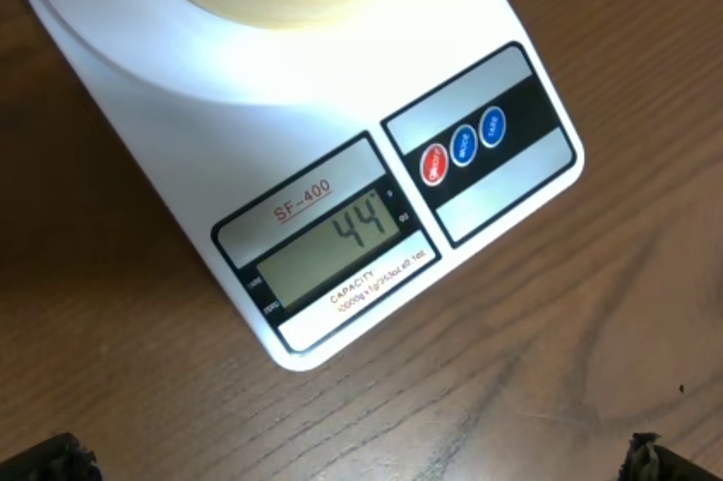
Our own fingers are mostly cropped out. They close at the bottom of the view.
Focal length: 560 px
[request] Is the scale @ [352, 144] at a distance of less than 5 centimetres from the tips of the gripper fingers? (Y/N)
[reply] N.
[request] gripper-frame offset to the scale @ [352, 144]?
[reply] Left: 0.3 centimetres, up: 2.8 centimetres, forward: 12.7 centimetres.
